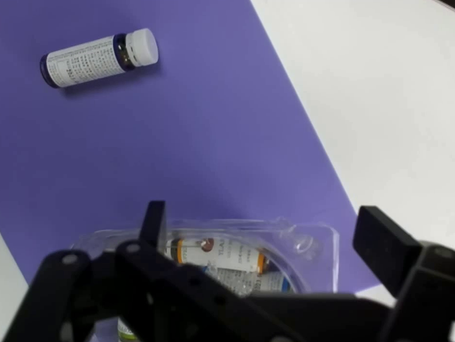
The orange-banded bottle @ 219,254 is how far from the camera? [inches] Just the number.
9.1
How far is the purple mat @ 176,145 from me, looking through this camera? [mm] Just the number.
253
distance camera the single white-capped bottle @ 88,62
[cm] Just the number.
23.3
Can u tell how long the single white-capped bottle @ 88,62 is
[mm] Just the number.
81
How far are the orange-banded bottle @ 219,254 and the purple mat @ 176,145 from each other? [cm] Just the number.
8.2
